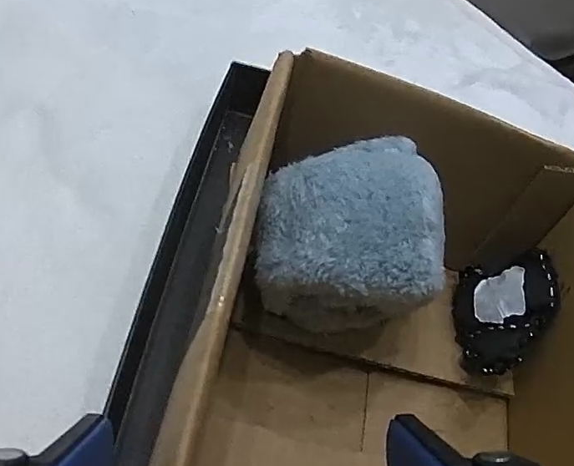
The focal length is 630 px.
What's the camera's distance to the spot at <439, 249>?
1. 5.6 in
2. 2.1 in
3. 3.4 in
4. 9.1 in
4.
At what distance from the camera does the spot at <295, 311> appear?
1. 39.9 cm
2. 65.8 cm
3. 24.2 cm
3.
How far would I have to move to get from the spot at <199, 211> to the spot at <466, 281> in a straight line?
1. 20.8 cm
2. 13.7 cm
2.
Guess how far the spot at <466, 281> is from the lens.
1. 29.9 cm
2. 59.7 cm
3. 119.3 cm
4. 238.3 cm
1.
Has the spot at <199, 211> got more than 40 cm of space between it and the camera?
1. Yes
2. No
2.
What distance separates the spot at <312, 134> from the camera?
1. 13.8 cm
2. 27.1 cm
2.
